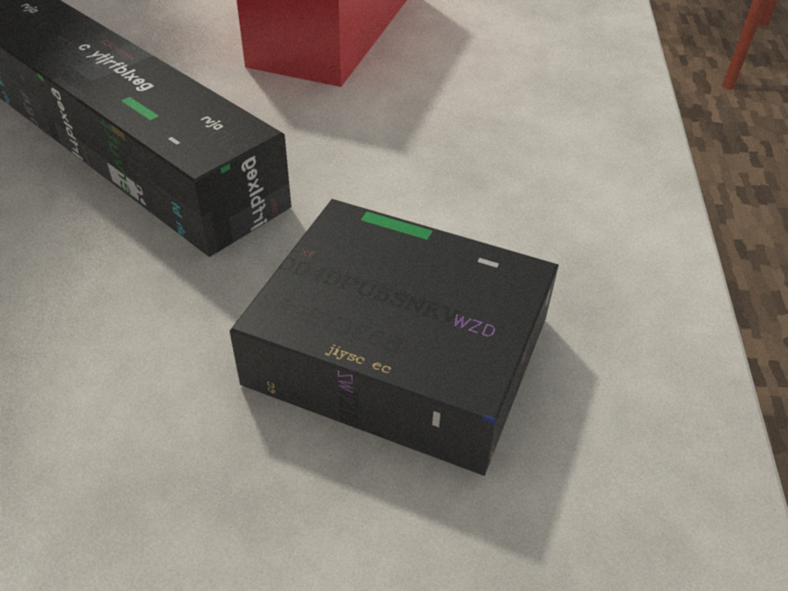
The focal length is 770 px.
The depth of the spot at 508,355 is 22.8 cm.
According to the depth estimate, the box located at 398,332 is 23.3 cm from the camera.
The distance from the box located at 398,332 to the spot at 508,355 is 3.4 cm.
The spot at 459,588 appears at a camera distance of 20.7 cm.
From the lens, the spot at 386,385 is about 21.9 cm away.
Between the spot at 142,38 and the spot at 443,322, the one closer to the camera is the spot at 443,322.
